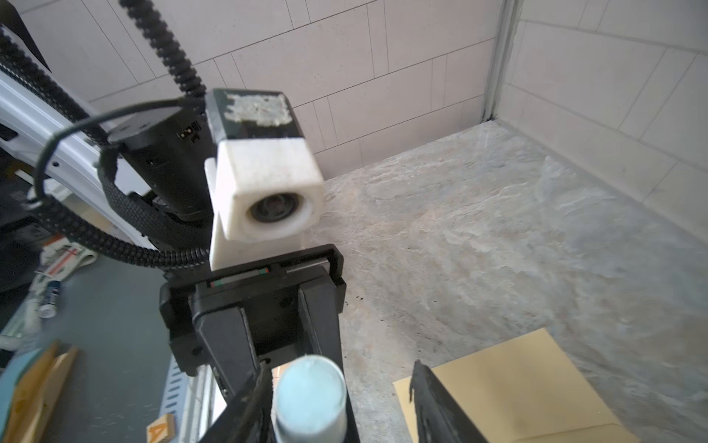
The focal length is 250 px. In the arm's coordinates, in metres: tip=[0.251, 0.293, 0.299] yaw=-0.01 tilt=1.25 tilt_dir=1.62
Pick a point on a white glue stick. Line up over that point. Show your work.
White glue stick: pixel (310, 399)
Going straight down, the gripper lands at: (338, 381)
Gap right in the image ~ -0.004 m
Gap up in the image ~ -0.009 m
Image right, in the arm's axes = (cos(yaw), sin(yaw)) = (cos(-0.01), sin(-0.01)) = (1.000, -0.010)
Image up, in the arm's axes = (-sin(yaw), cos(yaw)) = (0.010, 1.000)
Move = gap right * image right + gap up * image up = -0.004 * (1.000, -0.010) + (-0.009) * (0.010, 1.000) = (-0.004, -0.009) m
Goal = tip + move = (0.251, 0.293) + (-0.004, -0.009) = (0.247, 0.284) m
Length of the move = sqrt((-0.004)**2 + (-0.009)**2) = 0.010 m
Already lined up (within 0.02 m)? 0.010 < 0.02, so yes
